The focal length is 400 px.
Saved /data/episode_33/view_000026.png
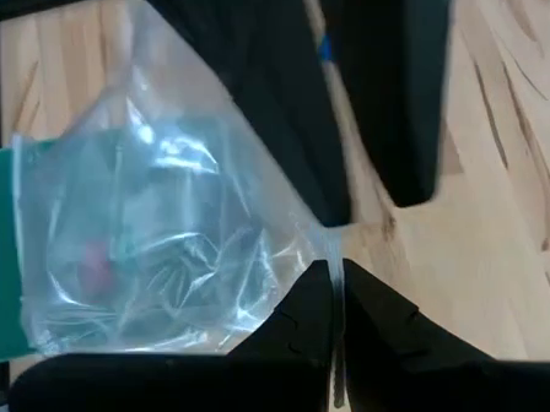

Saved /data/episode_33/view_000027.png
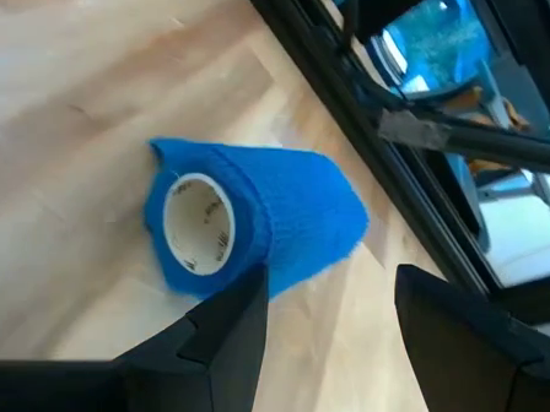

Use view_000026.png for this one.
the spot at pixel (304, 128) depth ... 7.3cm
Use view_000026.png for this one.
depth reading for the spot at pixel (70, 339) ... 35.6cm
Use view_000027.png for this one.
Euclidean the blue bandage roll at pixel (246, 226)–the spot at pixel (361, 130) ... 21.3cm
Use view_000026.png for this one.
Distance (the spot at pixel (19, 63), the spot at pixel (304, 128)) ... 59.5cm
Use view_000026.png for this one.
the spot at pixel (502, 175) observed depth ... 43.5cm
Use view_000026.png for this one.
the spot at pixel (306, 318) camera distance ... 7.0cm
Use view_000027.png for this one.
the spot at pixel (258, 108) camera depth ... 22.9cm
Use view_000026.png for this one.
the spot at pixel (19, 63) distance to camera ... 52.9cm
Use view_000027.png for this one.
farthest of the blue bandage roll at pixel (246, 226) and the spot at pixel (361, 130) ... the spot at pixel (361, 130)
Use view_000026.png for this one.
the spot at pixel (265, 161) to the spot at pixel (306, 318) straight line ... 34.9cm
